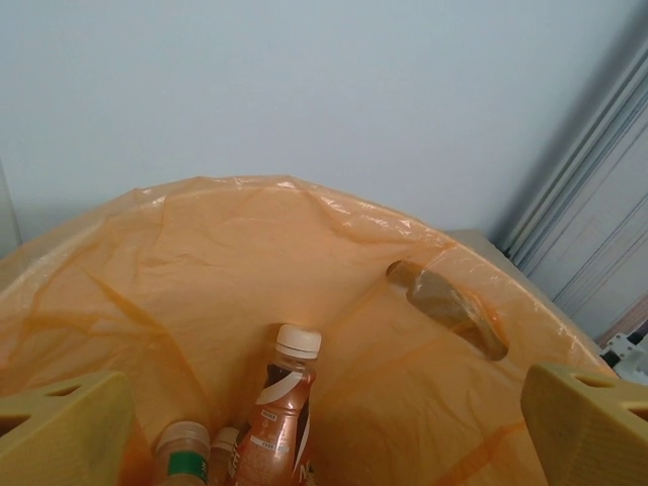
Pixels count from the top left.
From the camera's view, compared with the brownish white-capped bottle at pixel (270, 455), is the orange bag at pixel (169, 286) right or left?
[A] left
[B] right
[A]
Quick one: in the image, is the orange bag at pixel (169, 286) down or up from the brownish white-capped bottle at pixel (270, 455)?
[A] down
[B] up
[B]
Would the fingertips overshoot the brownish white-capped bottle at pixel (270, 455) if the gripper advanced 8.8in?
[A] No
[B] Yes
[B]
